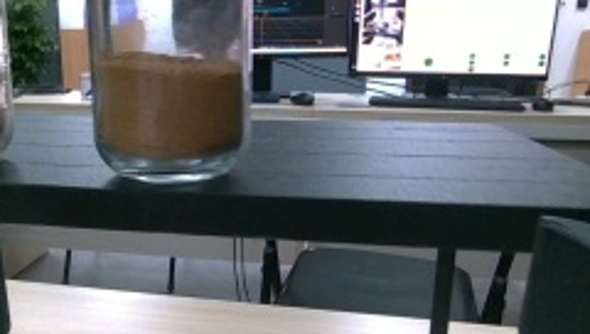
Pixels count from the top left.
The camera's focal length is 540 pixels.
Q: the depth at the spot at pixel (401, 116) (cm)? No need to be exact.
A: 156
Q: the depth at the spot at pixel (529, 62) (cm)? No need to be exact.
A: 176
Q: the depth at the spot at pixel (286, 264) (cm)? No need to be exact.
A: 164
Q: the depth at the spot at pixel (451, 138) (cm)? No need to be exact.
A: 30
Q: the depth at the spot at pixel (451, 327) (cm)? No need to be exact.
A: 55
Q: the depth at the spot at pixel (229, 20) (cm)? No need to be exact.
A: 18
